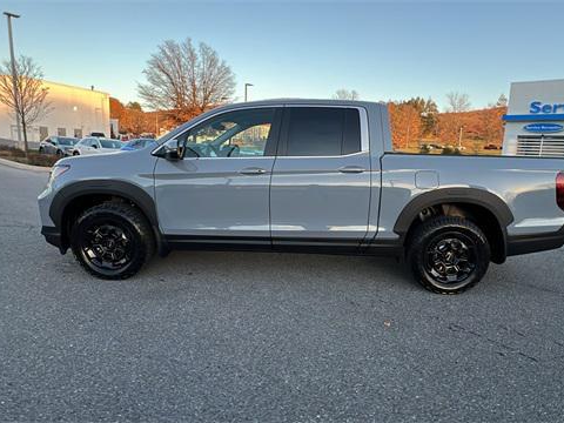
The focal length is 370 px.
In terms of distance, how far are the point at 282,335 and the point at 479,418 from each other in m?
1.45

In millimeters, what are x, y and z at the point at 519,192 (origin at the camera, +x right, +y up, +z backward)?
(2331, 190, -3411)

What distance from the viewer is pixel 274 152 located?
372 cm

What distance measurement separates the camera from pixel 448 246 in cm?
364

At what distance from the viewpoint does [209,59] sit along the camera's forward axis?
27511 mm

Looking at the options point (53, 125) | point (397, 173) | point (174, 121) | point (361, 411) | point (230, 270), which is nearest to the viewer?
point (361, 411)

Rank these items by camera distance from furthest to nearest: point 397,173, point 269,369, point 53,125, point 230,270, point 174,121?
point 53,125
point 174,121
point 230,270
point 397,173
point 269,369

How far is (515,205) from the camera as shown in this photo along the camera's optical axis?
11.3 ft

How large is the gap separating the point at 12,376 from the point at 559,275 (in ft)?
17.6

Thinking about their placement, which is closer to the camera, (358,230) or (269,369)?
(269,369)

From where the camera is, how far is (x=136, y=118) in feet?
263

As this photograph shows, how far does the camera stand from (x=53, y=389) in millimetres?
2320

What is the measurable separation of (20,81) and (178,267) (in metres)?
21.9

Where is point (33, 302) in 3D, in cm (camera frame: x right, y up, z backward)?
(-226, -83, -352)

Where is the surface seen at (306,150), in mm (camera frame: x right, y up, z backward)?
(250, 610, -3677)

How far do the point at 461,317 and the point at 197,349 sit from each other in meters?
2.25

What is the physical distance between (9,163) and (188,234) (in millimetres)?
18472

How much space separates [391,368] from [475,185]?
2002 millimetres

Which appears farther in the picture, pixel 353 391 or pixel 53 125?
pixel 53 125

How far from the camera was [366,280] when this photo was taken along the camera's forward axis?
13.2 ft

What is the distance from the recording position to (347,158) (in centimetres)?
358

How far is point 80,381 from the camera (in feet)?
7.82

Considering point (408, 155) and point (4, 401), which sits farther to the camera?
point (408, 155)
